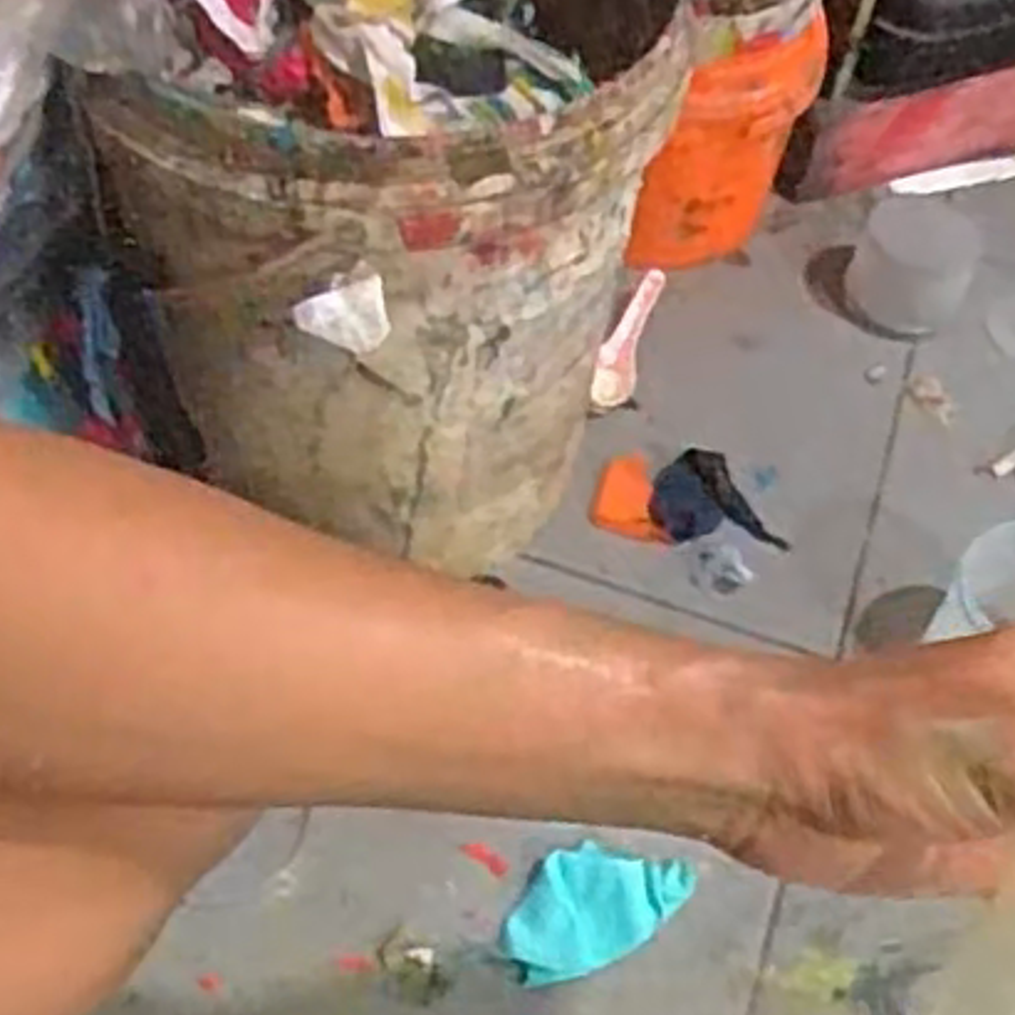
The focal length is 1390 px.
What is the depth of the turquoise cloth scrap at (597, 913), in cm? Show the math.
Edges: (507, 913), (678, 913)
Actual size ≈ 9.2 cm
Size in pixels = 678 - 507 = 171 px
Distance = focal length * actual size / size in pixels = 1390 * 9.2 / 171 = 74.8 cm
